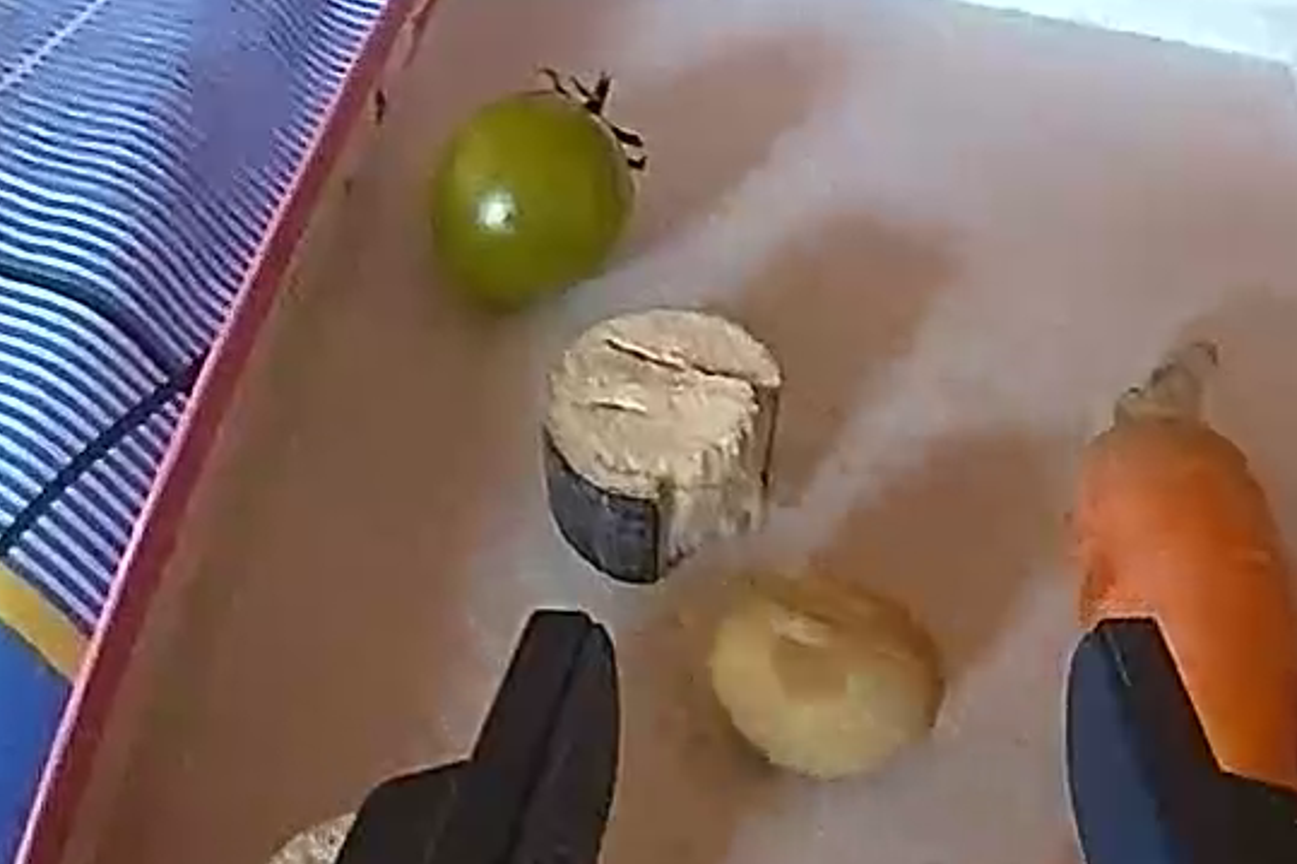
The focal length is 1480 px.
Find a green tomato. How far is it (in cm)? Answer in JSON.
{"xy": [532, 188], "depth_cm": 21.9}
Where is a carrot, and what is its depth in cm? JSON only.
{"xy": [1175, 525], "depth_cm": 19.0}
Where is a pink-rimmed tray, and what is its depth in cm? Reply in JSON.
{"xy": [973, 135], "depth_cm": 28.3}
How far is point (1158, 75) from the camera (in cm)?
30.5
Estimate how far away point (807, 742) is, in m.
0.177
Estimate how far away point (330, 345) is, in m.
0.213
